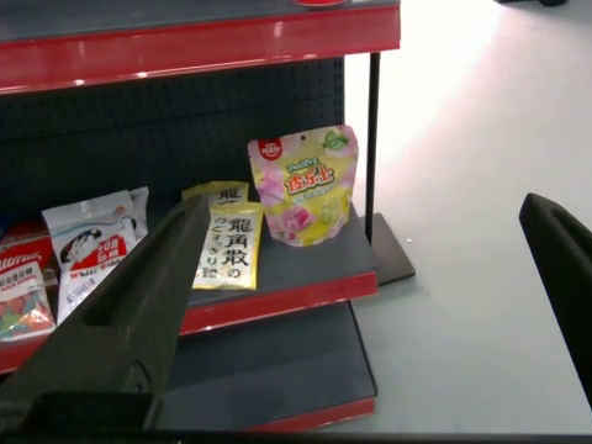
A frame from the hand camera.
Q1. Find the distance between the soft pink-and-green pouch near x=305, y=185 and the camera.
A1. 66.3 cm

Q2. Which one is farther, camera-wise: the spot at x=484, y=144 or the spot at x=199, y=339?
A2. the spot at x=484, y=144

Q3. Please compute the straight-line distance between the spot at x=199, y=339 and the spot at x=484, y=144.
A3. 141.5 cm

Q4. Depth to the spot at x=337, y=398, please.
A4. 97.2 cm

